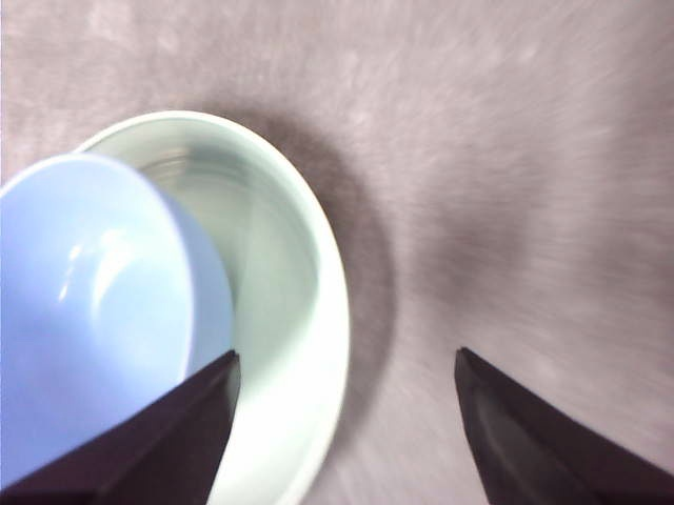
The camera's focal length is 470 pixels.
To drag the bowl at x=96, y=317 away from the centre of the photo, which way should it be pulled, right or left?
left
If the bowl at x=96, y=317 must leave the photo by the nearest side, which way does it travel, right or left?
left
